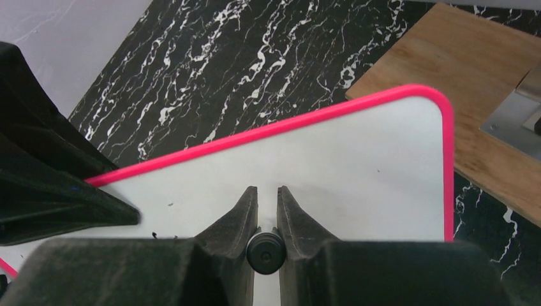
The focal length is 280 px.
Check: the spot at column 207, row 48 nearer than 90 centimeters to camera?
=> Yes
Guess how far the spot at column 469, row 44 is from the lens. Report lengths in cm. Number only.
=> 39.9
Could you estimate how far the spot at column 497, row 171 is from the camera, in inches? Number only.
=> 12.8
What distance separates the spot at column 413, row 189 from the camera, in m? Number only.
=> 0.180
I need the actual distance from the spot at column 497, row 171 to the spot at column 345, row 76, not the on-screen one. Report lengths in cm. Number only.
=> 24.5
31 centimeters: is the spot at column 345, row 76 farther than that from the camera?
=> Yes
